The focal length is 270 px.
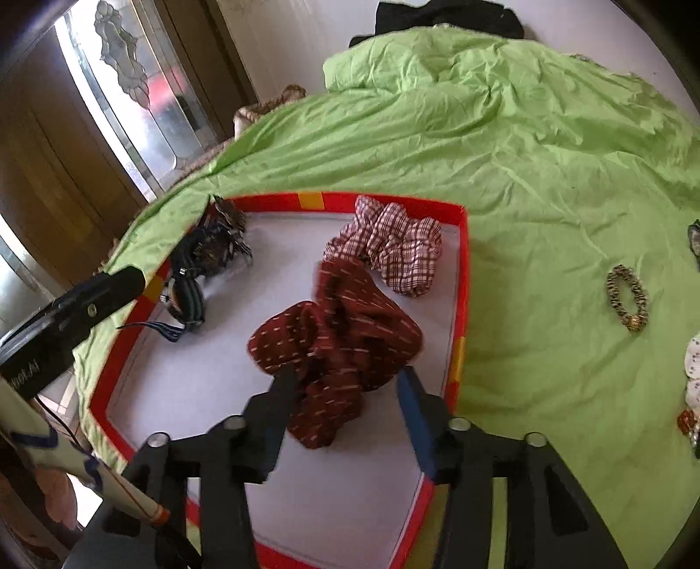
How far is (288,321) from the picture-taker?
135 mm

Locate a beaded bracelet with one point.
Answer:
[626, 297]

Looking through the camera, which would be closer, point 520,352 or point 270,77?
point 520,352

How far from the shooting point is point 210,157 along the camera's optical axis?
0.497 meters

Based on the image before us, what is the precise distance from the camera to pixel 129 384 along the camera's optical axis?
17.6 cm

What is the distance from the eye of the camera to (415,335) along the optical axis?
0.435 feet

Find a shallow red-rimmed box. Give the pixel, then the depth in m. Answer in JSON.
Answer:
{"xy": [464, 279], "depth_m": 0.153}

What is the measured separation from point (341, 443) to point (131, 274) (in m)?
0.147

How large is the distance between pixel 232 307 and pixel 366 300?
0.393ft

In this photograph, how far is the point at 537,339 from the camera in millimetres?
145

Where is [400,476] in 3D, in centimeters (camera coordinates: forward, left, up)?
(11.8, -2.9, -9.2)

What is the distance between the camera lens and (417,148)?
0.971 ft

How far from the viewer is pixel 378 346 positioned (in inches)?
5.11

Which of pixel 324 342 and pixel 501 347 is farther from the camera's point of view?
pixel 501 347

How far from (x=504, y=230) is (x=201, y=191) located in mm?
389

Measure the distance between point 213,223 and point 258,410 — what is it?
188 millimetres

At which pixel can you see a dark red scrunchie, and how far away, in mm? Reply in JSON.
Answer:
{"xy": [346, 333], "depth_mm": 131}

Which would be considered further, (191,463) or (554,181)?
(554,181)

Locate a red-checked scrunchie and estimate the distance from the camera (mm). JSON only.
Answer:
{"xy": [394, 244], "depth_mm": 168}

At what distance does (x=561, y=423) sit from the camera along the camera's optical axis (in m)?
0.110

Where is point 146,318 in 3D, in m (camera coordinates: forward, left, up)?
(0.205, 0.191, -0.016)
